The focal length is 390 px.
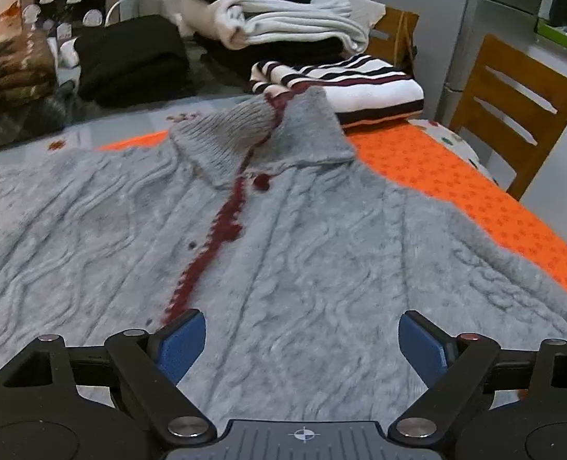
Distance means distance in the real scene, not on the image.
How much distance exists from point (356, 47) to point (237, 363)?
646 mm

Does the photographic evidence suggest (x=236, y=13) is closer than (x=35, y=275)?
No

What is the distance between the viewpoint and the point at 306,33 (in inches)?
23.98

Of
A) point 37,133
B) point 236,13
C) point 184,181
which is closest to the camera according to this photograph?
point 184,181

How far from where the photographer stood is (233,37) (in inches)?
21.13

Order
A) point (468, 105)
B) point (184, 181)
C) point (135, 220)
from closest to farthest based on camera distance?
point (135, 220)
point (184, 181)
point (468, 105)

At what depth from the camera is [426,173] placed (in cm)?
49.7

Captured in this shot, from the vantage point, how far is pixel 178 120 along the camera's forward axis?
55.1 centimetres

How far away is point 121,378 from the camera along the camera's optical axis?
79 mm

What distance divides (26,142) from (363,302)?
1.688 ft

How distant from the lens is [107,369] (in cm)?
8.5

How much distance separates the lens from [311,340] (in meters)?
0.274

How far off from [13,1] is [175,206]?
1.012 m

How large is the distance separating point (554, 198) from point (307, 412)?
182.1cm

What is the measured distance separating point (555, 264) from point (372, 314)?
0.266m

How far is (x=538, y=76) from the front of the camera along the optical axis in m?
0.857

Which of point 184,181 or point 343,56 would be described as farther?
point 343,56

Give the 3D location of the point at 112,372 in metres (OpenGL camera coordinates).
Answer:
(-0.043, -0.035, -0.085)

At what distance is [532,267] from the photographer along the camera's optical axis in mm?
342

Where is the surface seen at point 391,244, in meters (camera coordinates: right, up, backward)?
(0.103, -0.014, -0.362)

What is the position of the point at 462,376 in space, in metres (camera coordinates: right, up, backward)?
(0.040, -0.034, -0.077)

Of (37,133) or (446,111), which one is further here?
(446,111)

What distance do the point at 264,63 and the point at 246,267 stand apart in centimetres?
37.3
